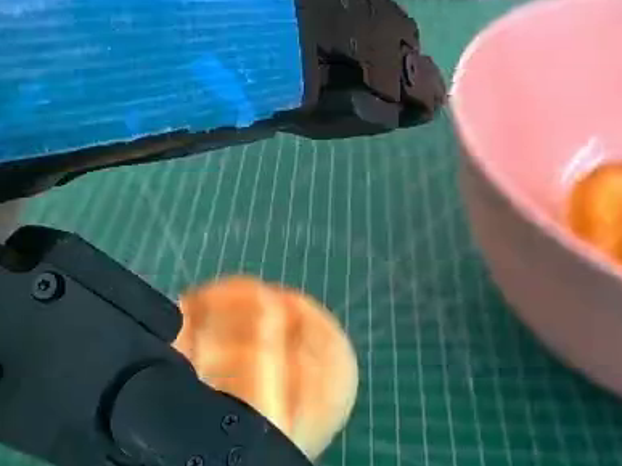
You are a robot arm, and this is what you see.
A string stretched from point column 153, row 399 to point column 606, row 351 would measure 137 mm.
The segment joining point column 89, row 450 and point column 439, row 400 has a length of 175 mm.
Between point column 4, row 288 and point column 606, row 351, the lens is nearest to point column 4, row 288.
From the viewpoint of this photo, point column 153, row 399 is 89 mm away.
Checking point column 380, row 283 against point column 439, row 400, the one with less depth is point column 439, row 400.
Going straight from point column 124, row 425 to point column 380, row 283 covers 201 mm.
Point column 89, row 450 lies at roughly 85 mm from the camera.
